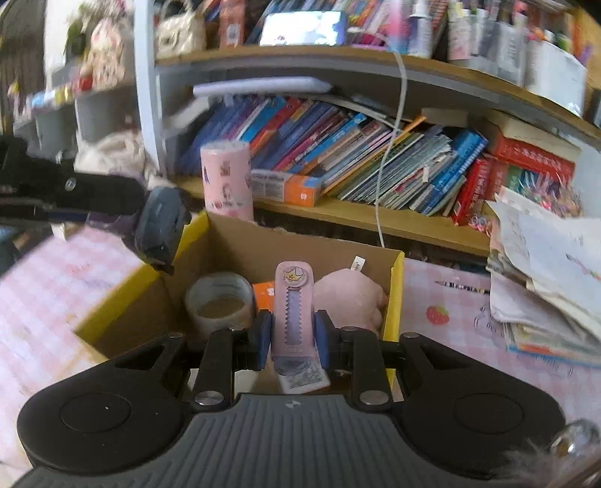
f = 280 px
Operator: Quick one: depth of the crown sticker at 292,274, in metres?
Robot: 0.133 m
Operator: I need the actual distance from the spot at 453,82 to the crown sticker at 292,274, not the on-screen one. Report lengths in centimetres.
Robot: 48.0 cm
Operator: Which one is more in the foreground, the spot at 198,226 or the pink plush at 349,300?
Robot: The pink plush at 349,300
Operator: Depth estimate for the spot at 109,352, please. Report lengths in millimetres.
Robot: 208 mm
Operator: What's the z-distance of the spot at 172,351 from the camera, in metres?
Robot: 0.076 m
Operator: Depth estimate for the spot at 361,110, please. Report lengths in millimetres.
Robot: 431 mm
